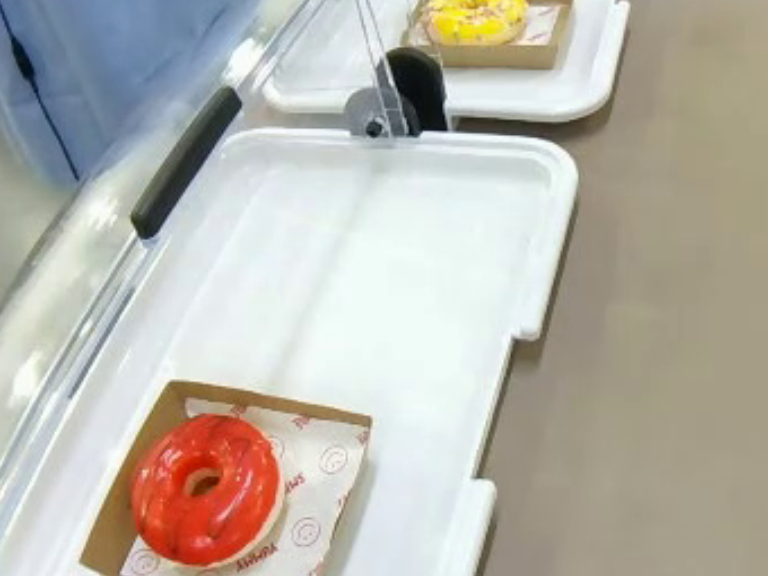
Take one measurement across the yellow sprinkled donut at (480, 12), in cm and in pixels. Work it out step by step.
Real size ≈ 9.0 cm
Edges: (425, 11), (525, 11)
Size in pixels = 525 − 425 = 100 px
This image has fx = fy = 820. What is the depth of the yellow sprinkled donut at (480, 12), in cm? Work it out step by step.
Depth = focal length × real size / size in pixels = 820 × 9.0 / 100 = 73.8 cm
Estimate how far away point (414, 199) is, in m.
0.594
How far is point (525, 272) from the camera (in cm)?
51.8
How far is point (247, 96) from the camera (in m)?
0.386
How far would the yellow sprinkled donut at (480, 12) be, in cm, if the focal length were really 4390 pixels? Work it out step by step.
Depth = focal length × real size / size in pixels = 4390 × 9.0 / 100 = 395.1 cm
